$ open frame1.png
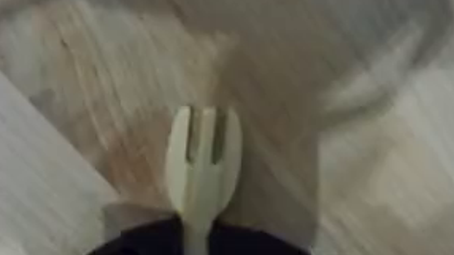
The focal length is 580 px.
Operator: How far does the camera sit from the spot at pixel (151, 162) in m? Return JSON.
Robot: {"answer_m": 0.198}
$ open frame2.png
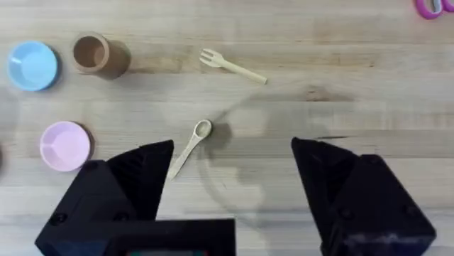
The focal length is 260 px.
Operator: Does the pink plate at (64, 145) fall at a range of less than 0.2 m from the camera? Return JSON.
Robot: {"answer": false}
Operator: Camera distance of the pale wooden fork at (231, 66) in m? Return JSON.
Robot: {"answer_m": 0.413}
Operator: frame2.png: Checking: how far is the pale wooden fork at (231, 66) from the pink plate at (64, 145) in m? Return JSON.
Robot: {"answer_m": 0.296}
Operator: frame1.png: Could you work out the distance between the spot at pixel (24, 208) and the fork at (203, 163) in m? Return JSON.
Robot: {"answer_m": 0.065}
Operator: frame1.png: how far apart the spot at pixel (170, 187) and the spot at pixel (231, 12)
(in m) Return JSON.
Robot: {"answer_m": 0.063}
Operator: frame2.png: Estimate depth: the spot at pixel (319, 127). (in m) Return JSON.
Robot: {"answer_m": 0.417}
